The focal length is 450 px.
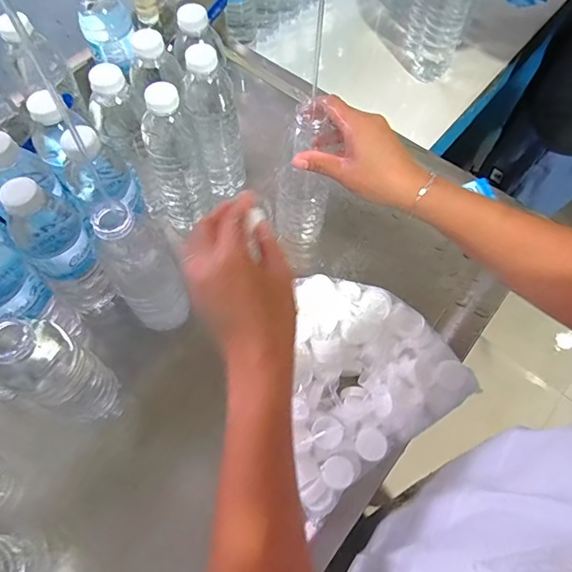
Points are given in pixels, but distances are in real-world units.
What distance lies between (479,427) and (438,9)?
1.280 m

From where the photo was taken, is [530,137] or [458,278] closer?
[458,278]

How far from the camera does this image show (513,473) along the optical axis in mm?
304

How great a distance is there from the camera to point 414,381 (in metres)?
0.471

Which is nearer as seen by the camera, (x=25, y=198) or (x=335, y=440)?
(x=25, y=198)

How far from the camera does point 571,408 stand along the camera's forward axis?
141.9 centimetres

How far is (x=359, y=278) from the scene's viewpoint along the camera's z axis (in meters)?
0.579

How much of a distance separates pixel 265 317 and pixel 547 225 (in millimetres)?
269

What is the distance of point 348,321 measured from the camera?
48.7cm

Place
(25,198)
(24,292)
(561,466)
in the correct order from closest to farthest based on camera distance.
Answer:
(561,466) < (25,198) < (24,292)

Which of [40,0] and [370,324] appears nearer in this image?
[370,324]

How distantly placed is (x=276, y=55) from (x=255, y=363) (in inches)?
29.48

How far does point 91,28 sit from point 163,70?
5.31 inches

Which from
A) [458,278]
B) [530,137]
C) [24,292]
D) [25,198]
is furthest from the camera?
[530,137]

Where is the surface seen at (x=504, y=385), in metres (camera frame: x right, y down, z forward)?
(0.723, 0.331, 1.496)

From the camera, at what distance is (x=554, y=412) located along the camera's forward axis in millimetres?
1442

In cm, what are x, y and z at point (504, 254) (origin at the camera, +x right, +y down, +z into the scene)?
(19.4, -2.8, 40.2)

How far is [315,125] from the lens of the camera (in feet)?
1.403

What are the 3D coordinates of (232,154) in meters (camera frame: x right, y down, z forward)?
(-0.069, -0.168, 0.577)

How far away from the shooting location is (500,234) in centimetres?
40.2

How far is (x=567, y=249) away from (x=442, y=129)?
19.63 inches

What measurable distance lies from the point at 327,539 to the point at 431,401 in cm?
17.1

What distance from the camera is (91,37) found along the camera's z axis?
542 millimetres
